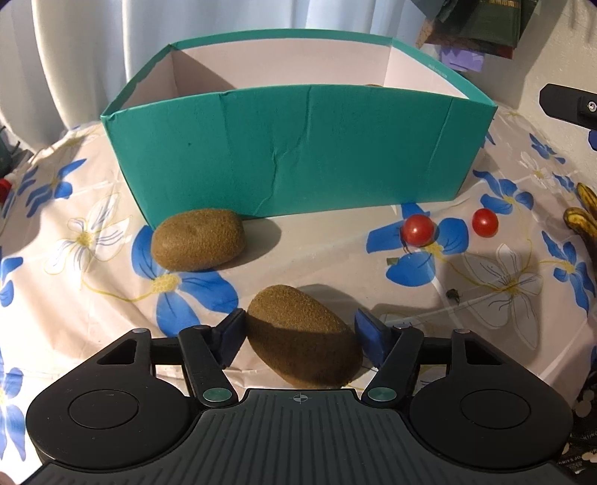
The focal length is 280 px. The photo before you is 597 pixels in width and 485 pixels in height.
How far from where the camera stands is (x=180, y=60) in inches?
9.98

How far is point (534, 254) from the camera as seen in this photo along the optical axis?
0.676 ft

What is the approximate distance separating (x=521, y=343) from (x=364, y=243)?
0.511ft

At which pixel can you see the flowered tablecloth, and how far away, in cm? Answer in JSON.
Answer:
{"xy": [93, 261], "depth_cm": 18.3}

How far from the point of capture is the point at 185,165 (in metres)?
0.162

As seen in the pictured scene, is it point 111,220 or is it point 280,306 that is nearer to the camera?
point 280,306

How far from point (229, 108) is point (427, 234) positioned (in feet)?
0.532

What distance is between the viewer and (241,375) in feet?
0.483

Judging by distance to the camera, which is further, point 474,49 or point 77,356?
point 474,49

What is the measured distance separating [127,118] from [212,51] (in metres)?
0.204

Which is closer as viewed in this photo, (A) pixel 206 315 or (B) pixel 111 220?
(A) pixel 206 315

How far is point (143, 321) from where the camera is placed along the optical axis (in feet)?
0.525

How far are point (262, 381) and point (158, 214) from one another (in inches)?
5.50

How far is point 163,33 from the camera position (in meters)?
0.308

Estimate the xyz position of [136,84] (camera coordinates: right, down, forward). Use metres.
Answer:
(-0.129, -0.129, 0.167)

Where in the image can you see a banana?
[582, 220]

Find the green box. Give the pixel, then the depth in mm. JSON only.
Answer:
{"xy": [298, 149], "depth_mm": 168}

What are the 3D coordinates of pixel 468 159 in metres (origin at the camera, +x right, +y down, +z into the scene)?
(0.145, -0.074, 0.198)

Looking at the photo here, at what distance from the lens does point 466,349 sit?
0.080m

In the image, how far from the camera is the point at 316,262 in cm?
19.5
